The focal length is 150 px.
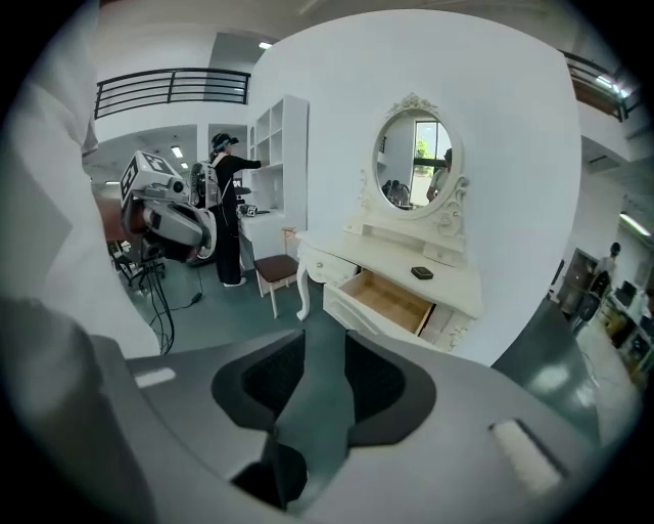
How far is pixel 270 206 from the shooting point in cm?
194.7

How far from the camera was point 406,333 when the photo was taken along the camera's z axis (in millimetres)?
356

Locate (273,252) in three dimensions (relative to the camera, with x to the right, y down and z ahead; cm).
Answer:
(-52.5, -6.5, 147.7)

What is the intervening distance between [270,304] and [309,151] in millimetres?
1543

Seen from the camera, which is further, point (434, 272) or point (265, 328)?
point (265, 328)

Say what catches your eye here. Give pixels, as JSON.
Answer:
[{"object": "plain white wall", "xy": [511, 133]}, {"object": "oval mirror", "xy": [418, 164]}]

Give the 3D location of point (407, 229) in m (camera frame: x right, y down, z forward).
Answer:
(0.452, -0.163, 0.798)

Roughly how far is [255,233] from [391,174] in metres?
1.176

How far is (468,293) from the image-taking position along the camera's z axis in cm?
44.5

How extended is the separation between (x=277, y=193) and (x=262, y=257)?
3.092ft

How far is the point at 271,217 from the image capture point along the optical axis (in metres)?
1.446

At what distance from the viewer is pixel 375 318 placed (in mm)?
403

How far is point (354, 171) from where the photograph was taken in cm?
101.2

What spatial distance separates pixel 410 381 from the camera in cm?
5.0

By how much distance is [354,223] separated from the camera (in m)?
0.978

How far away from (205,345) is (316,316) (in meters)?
0.969

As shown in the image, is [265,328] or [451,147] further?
[265,328]

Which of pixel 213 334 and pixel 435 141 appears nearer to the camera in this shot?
pixel 435 141
